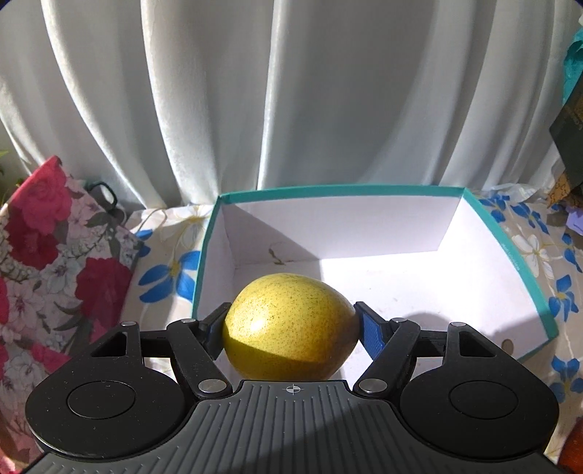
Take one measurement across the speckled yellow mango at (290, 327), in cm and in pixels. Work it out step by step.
Real size ≈ 6.1 cm
Opposite edges: (222, 327), (359, 327)
Apparent size = 359 - 222 = 137 px
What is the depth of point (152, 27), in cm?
20.2
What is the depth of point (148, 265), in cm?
33.9
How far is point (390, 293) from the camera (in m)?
0.30
